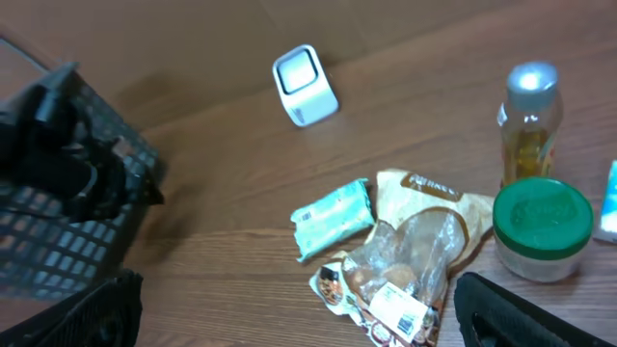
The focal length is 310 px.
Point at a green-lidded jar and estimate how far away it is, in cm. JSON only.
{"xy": [543, 212], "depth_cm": 24.7}
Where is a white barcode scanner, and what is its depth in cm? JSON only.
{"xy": [309, 100], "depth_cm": 54.5}
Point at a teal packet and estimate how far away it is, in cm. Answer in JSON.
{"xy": [337, 216], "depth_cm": 41.0}
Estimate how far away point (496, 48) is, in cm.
47.4
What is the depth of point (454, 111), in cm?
44.6
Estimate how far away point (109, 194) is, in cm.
46.2
